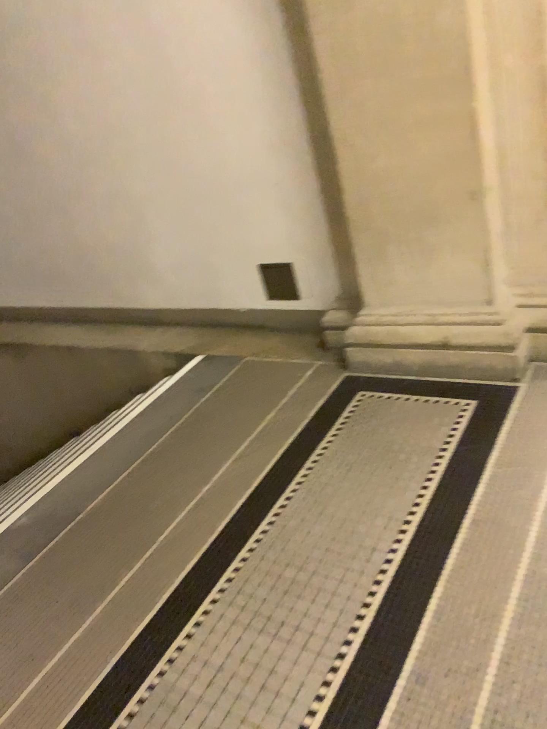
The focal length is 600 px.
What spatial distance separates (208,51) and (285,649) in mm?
2416

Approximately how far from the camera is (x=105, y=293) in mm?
3961

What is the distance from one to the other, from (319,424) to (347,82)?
4.17 ft

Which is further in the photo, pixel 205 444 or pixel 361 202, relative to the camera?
pixel 205 444

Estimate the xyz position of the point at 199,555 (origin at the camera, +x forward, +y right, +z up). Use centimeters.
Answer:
(192, -23, -63)

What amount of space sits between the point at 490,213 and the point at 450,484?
3.33 feet

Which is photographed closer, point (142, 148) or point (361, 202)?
point (361, 202)

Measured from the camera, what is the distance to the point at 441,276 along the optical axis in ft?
7.71

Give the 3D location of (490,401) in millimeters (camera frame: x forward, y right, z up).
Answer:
(2244, 812, -167)

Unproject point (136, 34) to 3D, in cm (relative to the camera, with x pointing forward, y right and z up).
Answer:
(282, -63, 151)

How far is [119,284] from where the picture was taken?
3.84 metres

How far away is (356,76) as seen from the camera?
2111 millimetres

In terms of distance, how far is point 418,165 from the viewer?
2160 millimetres

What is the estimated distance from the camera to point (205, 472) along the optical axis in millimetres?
2318

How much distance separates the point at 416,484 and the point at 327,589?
48cm

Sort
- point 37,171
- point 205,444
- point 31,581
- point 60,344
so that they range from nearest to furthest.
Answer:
1. point 31,581
2. point 205,444
3. point 37,171
4. point 60,344

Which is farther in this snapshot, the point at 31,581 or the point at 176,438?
the point at 176,438

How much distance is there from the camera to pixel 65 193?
366cm

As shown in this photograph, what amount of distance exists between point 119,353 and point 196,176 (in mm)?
1273

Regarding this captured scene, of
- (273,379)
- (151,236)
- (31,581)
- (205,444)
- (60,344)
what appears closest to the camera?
(31,581)

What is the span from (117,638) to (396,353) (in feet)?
4.93

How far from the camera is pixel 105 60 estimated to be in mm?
2984

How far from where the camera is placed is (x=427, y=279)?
7.82 ft
